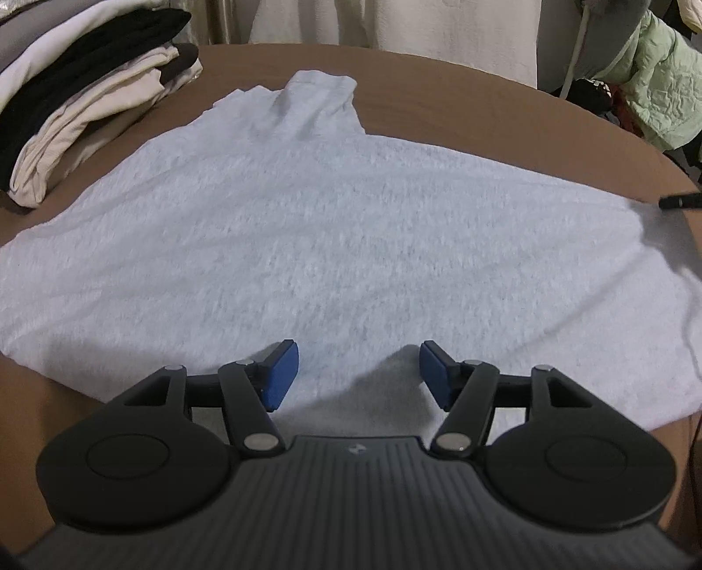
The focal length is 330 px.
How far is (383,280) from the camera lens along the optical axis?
0.615 ft

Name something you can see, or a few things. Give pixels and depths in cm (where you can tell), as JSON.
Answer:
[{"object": "brown worktop", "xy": [460, 118]}, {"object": "whole pale shirt", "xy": [333, 228], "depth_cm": 20.4}]

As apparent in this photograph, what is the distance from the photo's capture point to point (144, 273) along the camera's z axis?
0.609ft

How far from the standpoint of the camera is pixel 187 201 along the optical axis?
0.220m

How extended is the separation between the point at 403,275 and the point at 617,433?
14.7cm

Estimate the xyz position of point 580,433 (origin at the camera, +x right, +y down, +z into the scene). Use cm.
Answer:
(5.1, 3.3, 5.6)

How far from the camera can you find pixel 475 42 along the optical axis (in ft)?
2.273

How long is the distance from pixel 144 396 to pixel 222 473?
0.147ft

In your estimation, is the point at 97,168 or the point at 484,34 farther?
the point at 484,34

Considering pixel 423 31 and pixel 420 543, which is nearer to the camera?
pixel 420 543

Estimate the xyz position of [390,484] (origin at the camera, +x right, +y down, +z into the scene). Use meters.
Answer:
(0.006, 0.035, 0.051)

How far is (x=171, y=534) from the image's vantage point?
0.036 m

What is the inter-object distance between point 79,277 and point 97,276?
19 millimetres

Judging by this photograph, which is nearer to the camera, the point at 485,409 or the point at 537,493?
the point at 537,493

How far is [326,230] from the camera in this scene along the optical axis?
20.3cm

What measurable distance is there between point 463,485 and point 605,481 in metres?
0.030

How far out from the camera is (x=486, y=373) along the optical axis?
0.100 metres

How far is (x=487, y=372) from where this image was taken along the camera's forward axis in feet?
0.337
